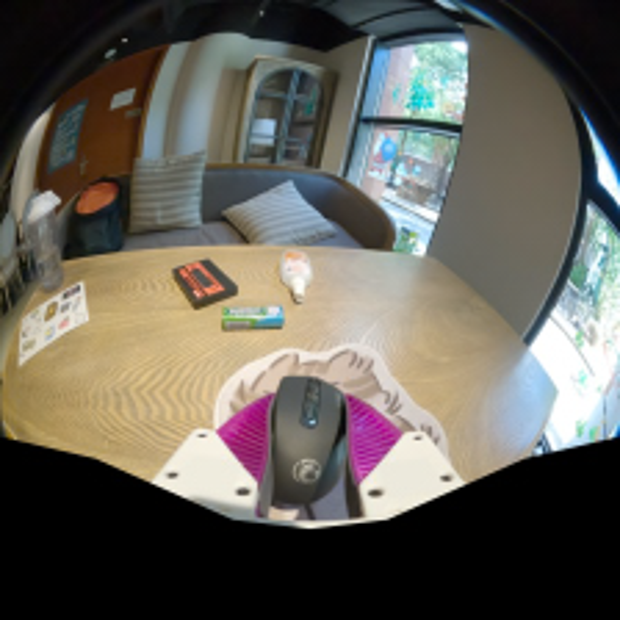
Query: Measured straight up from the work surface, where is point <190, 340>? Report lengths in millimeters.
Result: 0 millimeters.
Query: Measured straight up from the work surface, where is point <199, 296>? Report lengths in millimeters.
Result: 16 millimeters.
